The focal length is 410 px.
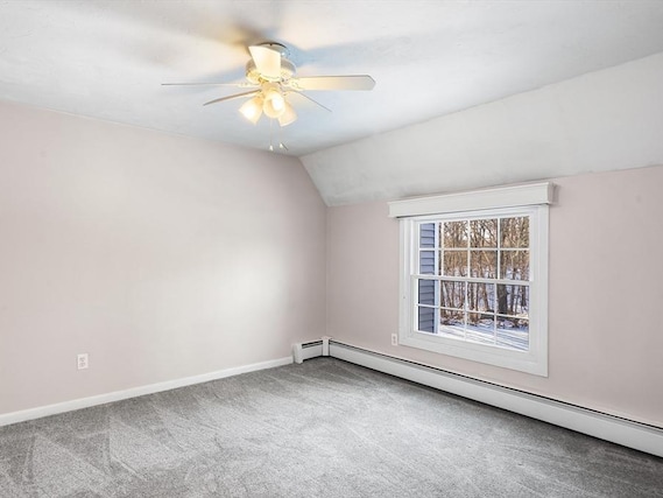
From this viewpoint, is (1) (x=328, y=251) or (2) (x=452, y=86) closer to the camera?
(2) (x=452, y=86)

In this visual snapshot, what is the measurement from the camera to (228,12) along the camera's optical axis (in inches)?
75.6

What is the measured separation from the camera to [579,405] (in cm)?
310

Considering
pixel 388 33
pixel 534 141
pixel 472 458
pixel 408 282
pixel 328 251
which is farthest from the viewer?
pixel 328 251

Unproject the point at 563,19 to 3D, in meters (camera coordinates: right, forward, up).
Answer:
(1.11, 2.00, 1.10)

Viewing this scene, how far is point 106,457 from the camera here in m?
2.56

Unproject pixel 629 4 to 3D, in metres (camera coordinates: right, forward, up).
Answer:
(1.33, 1.88, 1.10)

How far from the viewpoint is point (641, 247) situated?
2.85m

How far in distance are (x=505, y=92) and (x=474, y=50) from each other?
0.74 metres

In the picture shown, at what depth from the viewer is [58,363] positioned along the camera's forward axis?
3.25m

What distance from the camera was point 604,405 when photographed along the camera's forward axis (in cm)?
300

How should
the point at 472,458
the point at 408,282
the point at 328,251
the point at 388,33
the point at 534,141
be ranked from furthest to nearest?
the point at 328,251 → the point at 408,282 → the point at 534,141 → the point at 472,458 → the point at 388,33

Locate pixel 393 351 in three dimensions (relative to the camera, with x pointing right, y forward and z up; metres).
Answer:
(0.67, 4.47, -1.12)

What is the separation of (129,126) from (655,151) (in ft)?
13.3

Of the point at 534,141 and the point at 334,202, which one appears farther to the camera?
the point at 334,202

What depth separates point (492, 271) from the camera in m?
3.89

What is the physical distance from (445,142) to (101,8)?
2.72 m

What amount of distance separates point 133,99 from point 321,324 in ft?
10.8

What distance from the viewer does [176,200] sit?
3.93m

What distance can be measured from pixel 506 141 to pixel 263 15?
85.9 inches

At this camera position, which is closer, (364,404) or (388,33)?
(388,33)

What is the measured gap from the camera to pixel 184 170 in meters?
3.98

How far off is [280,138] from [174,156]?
3.44 ft
